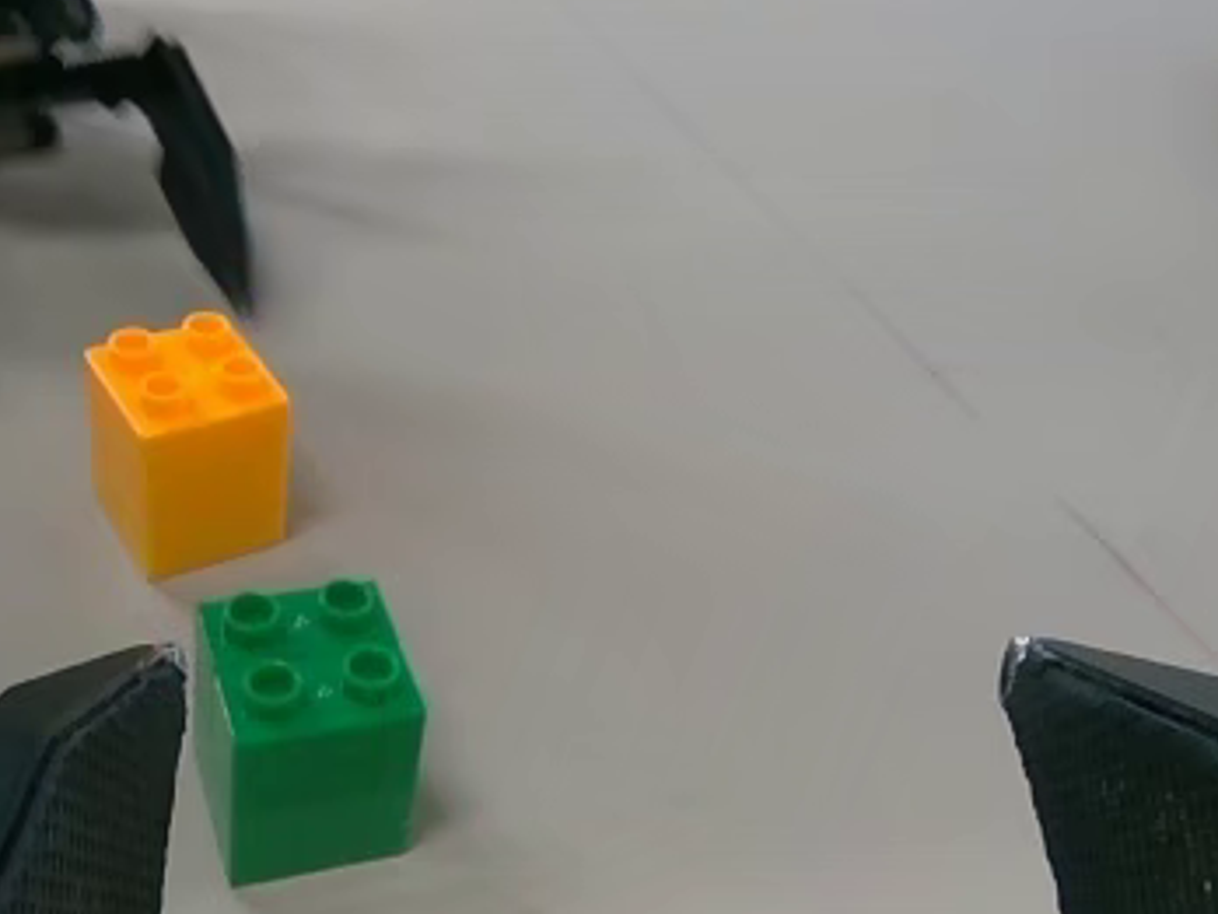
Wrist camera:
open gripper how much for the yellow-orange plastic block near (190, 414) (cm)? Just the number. 4.2
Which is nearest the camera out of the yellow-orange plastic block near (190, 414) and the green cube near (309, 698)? green cube
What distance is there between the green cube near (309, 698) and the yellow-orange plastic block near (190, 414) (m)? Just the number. 0.074
